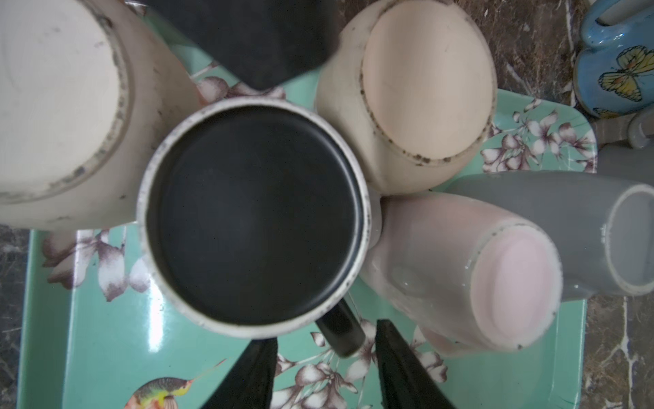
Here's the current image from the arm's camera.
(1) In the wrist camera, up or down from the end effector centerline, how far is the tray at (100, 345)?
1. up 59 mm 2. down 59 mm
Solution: 2
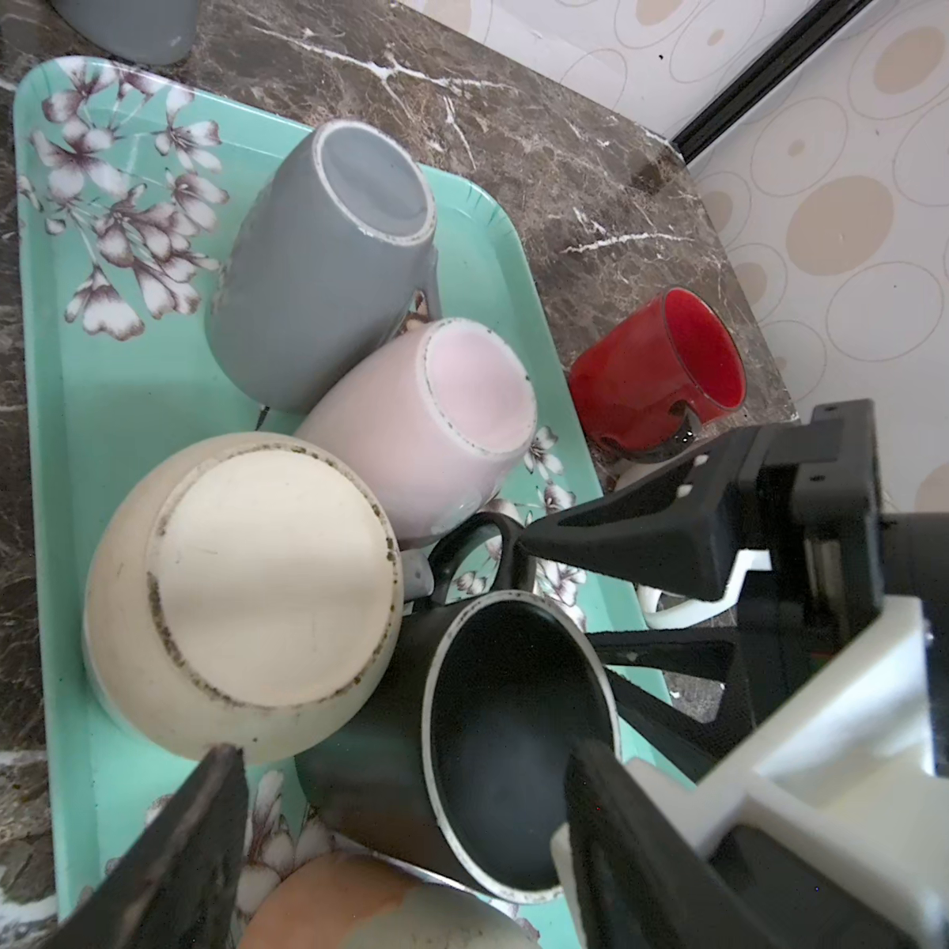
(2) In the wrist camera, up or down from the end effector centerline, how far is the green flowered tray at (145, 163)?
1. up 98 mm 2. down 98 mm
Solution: 1
